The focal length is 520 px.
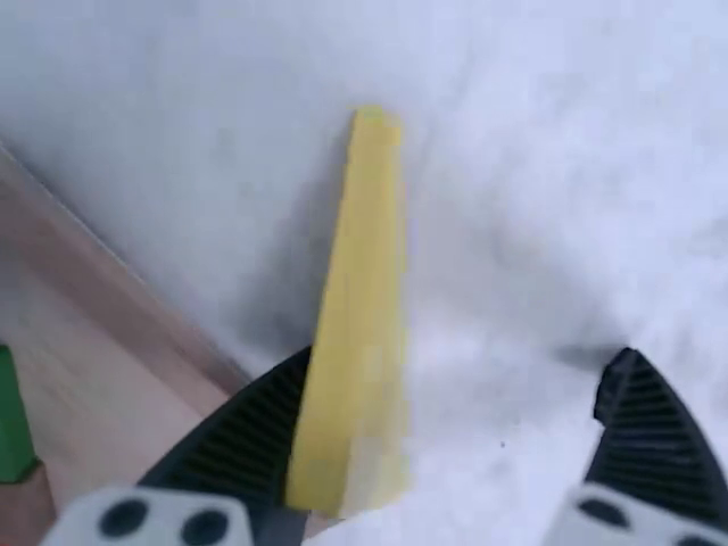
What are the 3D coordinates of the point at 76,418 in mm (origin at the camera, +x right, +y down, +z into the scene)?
(-71, 38, 130)

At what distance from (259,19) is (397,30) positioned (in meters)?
0.025

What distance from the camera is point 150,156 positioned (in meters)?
0.105

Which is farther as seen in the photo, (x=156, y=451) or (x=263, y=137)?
(x=156, y=451)

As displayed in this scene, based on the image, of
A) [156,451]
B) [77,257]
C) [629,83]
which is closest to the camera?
[629,83]

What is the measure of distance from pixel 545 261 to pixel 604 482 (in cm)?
4.4

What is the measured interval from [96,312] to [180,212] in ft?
0.101

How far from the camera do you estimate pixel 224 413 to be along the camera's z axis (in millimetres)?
95

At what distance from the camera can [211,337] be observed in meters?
0.122

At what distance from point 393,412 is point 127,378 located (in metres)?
0.064

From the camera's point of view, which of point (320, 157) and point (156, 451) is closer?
point (320, 157)

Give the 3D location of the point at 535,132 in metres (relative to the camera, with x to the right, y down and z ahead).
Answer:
(0.033, -0.025, 0.097)

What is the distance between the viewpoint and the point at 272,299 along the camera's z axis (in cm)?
11.6

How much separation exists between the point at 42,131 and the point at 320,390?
0.076m

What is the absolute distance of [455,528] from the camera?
14.2cm

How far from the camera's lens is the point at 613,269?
0.353 ft

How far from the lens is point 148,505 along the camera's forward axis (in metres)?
0.073

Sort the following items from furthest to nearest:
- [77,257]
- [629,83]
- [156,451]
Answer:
[156,451] > [77,257] > [629,83]

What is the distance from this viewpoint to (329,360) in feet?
0.298

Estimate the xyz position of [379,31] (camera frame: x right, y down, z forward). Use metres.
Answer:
(0.004, -0.042, 0.092)

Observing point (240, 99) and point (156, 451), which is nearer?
point (240, 99)

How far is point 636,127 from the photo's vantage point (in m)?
0.096

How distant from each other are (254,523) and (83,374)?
7.2cm
